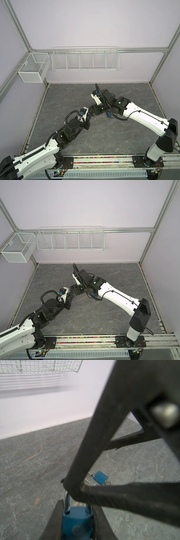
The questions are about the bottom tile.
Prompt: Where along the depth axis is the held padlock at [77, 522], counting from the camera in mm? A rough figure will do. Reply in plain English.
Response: Looking through the camera, the held padlock at [77, 522] is about 67 mm away.

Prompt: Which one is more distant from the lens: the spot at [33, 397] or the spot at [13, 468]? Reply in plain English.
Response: Depth comparison of the spot at [33, 397] and the spot at [13, 468]: the farther is the spot at [33, 397].

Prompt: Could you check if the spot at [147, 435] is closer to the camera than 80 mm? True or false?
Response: False.

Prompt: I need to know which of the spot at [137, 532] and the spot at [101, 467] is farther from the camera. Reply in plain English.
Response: Seen from the camera, of the spot at [137, 532] and the spot at [101, 467] the further one is the spot at [101, 467].

